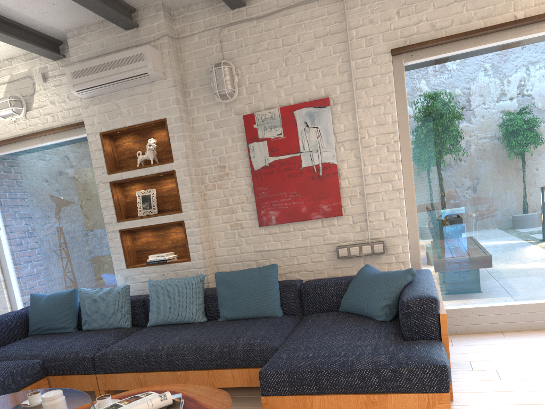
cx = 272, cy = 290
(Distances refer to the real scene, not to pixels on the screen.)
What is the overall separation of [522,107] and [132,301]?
3527 millimetres

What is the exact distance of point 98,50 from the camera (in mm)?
4038

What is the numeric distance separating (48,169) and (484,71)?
13.5 feet

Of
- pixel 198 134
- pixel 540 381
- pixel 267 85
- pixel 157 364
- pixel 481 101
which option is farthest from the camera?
pixel 198 134

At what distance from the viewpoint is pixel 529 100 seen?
11.4 ft

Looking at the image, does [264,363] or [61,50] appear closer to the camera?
[264,363]

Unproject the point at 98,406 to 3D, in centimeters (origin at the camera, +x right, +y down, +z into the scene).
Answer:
(-81, 54, 217)

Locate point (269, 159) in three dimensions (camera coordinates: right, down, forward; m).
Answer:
(-0.03, -1.12, 3.96)

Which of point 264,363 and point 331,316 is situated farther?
point 331,316

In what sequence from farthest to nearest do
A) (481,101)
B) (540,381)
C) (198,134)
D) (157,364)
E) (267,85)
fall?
(198,134)
(267,85)
(481,101)
(157,364)
(540,381)

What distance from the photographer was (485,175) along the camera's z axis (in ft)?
12.0

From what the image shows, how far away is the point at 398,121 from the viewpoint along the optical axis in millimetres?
3688

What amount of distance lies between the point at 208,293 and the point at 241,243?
23.3 inches

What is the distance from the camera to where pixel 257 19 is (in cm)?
378

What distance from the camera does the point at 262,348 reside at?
3.03 metres

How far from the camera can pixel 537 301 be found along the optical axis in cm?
373

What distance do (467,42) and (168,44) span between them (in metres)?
2.35

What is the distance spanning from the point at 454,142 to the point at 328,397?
2.39 meters

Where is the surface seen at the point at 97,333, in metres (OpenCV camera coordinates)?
(-1.50, 0.37, 3.98)

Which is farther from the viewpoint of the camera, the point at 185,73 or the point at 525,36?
the point at 185,73

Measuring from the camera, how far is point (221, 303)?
3.75 metres

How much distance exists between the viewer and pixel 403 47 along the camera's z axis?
3.50 m

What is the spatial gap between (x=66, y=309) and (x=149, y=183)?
1380mm
